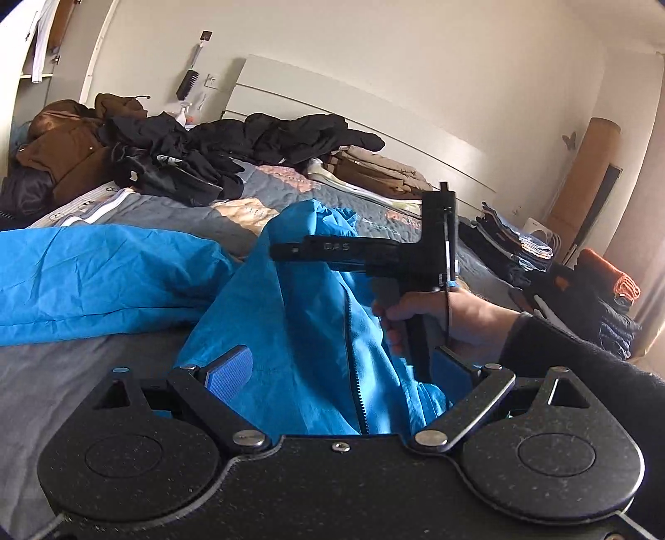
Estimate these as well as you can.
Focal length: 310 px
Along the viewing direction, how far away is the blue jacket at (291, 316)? Around 31.2 cm.
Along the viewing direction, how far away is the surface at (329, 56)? Around 142.5 cm.
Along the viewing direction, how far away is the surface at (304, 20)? Around 131.0 cm.
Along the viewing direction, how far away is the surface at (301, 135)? Around 120.4 cm.
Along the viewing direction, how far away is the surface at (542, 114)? Around 163.3 cm.
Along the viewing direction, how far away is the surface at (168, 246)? Around 34.4 cm.
